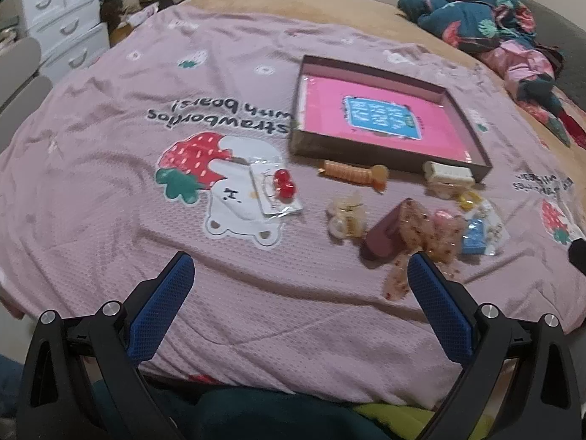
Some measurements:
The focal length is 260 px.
**Question:** dist the sheer bow at (409, 236) to the orange spiral clip at (350, 173)? Give it in centimeters. Answer in a sentence.
**Answer:** It's about 10.5cm.

**Question:** The pearl clip at (346, 217) width? Give it in centimeters. Answer in a sentence.
**Answer:** I'd say 3.5cm.

**Question:** Is the brown tray at (388, 156) or is the blue box at (475, 238) the farther one from the camera? Answer in a sentence.
**Answer:** The brown tray is the farther one.

**Question:** Does the bagged red cherry earring at (282, 185) fit in 6cm of space side to side? True or false?
**Answer:** true

**Question:** Checking: how far is the bagged red cherry earring at (282, 185) from the brown tray at (388, 156)? Give it in centimeters. Answer in a sentence.
**Answer:** I get 14.1cm.

